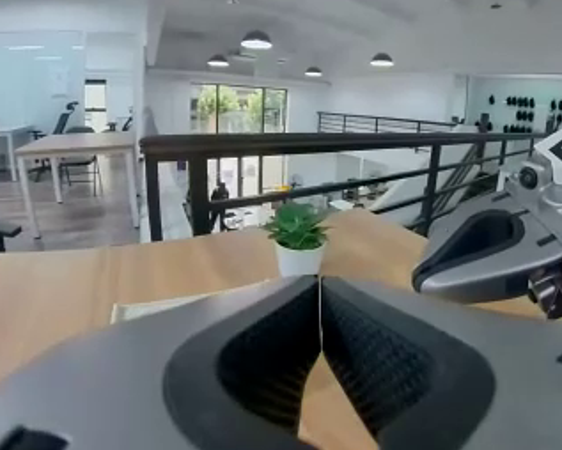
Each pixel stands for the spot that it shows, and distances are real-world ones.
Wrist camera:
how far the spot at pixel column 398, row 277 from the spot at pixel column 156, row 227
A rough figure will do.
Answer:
75 cm.
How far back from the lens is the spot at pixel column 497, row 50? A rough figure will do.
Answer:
378 cm.
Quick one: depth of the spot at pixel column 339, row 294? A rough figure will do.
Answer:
10 cm.
